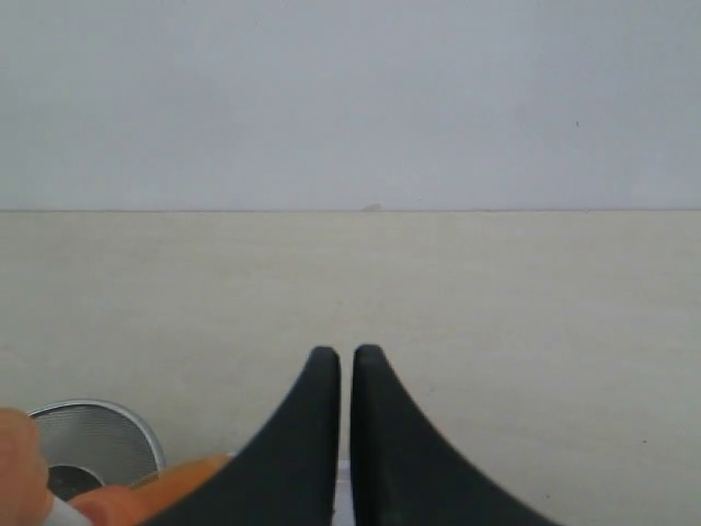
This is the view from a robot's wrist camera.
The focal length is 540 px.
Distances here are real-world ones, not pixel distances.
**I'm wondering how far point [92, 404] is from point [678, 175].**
54.6 centimetres

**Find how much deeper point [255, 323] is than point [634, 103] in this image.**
9.7 centimetres

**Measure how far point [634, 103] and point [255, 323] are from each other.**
40.8 centimetres

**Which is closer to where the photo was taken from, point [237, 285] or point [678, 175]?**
point [678, 175]

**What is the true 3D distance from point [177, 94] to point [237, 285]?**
21.8 centimetres

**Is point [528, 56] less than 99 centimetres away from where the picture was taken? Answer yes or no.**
yes

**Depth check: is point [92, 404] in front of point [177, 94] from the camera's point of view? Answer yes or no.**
yes

